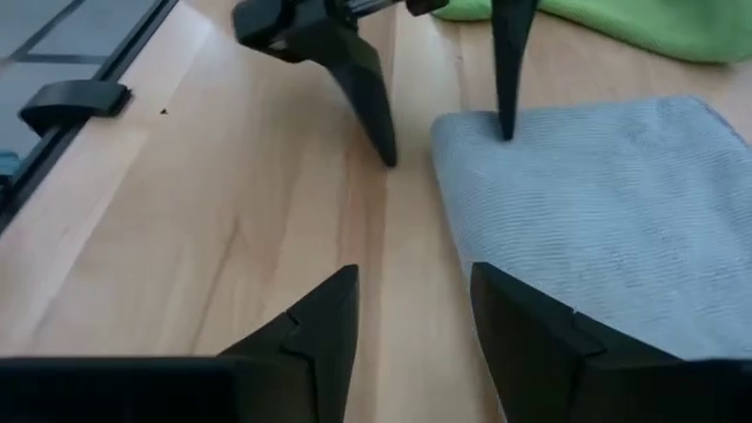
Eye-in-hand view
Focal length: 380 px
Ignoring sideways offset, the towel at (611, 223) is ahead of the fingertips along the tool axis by 6 cm.
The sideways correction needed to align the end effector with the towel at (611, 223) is 9 cm right.
